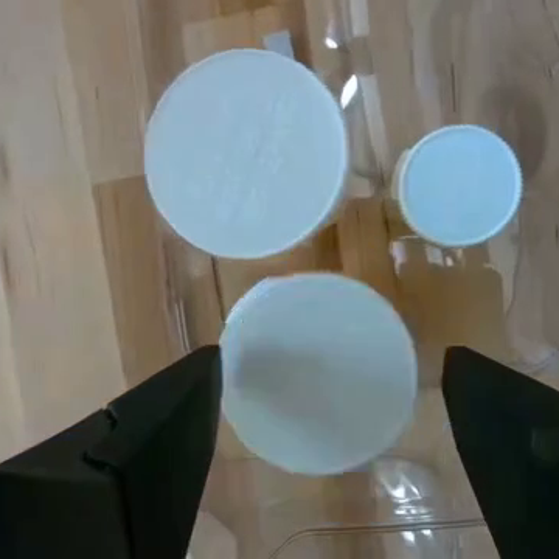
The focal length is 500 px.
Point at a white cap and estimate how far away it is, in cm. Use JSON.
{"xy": [247, 138], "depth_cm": 10.2}
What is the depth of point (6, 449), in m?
0.194
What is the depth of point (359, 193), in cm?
17.2
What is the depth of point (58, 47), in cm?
17.9
